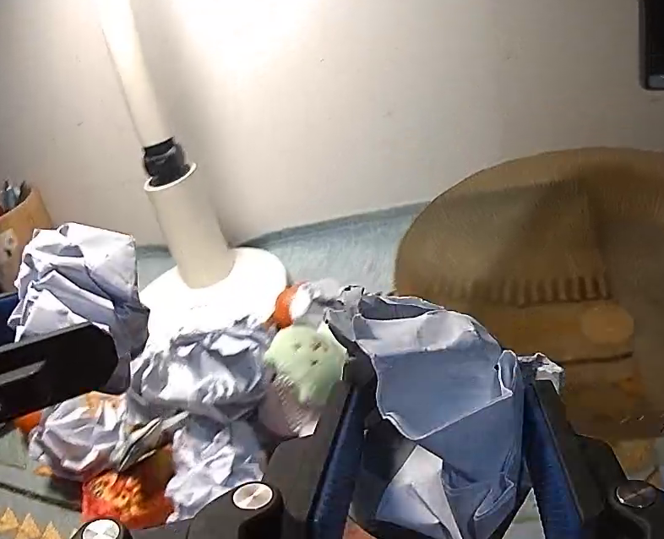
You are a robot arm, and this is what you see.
### Which one is less deep in the scene, the point at (24,37) or the point at (573,60)? Tell me briefly.
Should be the point at (573,60).

### Which one is less deep in the scene, the point at (21,503) or the point at (427,494)? Tell me briefly.
Should be the point at (427,494).

### Which one is less deep in the scene, the point at (231,509) or the point at (68,12)? Tell me briefly.
Should be the point at (231,509).

